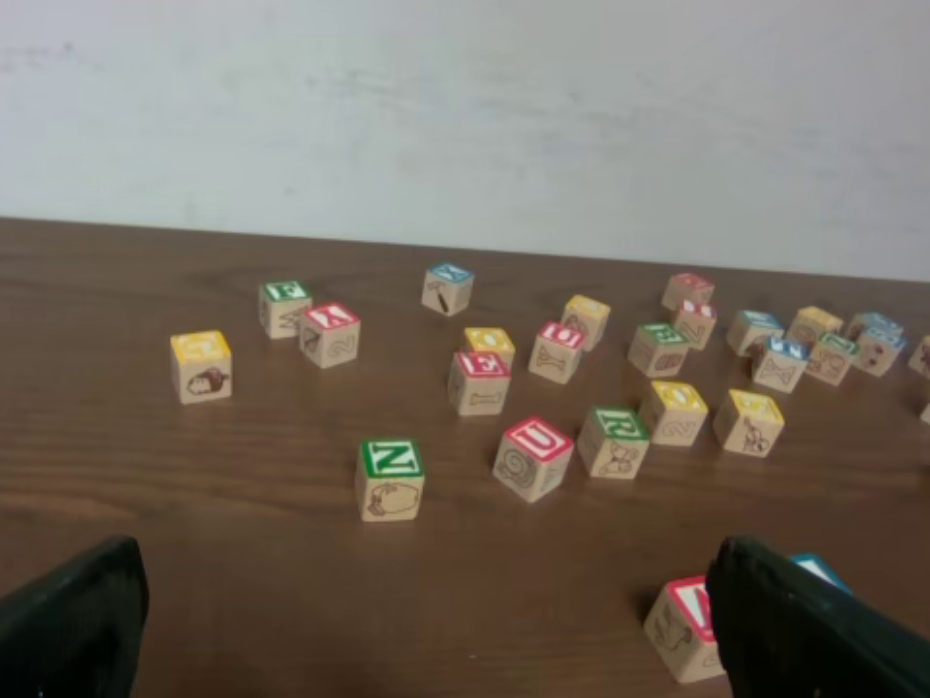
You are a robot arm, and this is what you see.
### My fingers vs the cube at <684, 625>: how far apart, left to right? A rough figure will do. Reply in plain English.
Compared with the fingertips, the cube at <684, 625> sits off to the side by 11 cm to the right.

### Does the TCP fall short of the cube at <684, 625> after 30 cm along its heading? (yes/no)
No

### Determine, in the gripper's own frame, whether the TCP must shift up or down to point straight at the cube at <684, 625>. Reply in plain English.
For pointing at the cube at <684, 625>, the required vertical shift in the tool frame is down.

